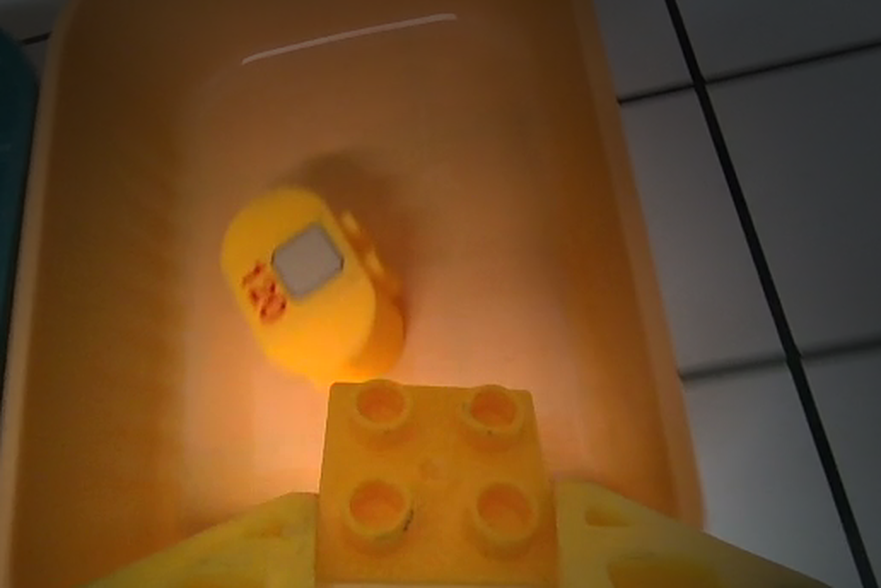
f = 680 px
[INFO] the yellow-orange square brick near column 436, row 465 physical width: 3 centimeters
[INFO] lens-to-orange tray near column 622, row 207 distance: 16 centimeters
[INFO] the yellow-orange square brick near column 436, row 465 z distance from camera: 9 centimeters
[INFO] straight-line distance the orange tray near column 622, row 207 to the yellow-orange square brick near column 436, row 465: 9 centimeters
